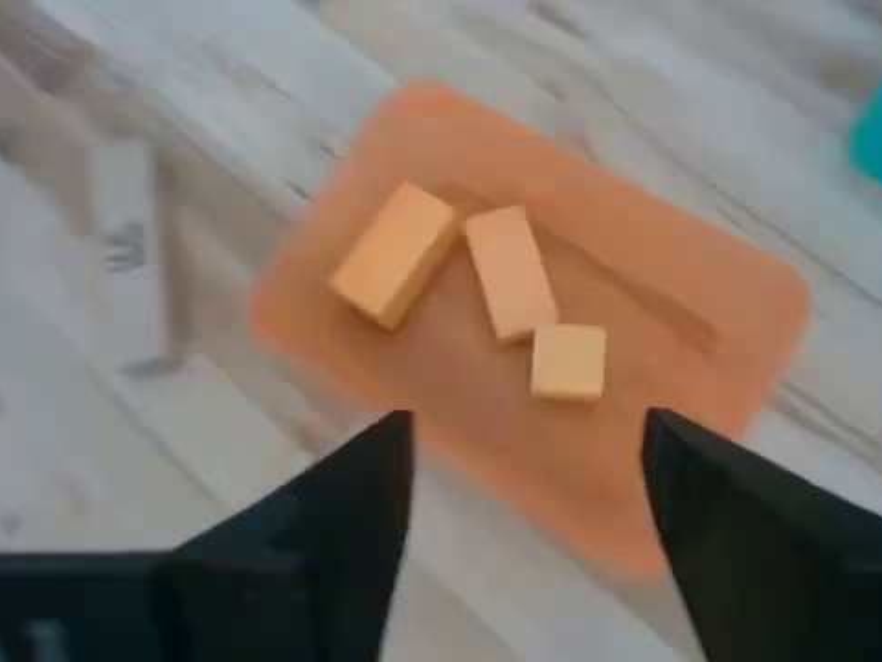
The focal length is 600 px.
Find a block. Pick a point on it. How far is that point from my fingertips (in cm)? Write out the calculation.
Where the fingertips would meet: at (531, 438), depth: about 10.9 cm
Block: at (506, 254), depth: about 27.9 cm
Forward = object depth - fingertip depth = 27.9 - 10.9 = 17.0 cm
Right of the fingertips: about 0.5 cm
Down from the fingertips: about -5.7 cm
Total distance = sqrt(forward^2 + right^2 + down^2) = sqrt(17.0^2 + 0.5^2 + (-5.7)^2) = 17.9 cm
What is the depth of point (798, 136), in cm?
30.0
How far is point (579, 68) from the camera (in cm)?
31.8
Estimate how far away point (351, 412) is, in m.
0.29
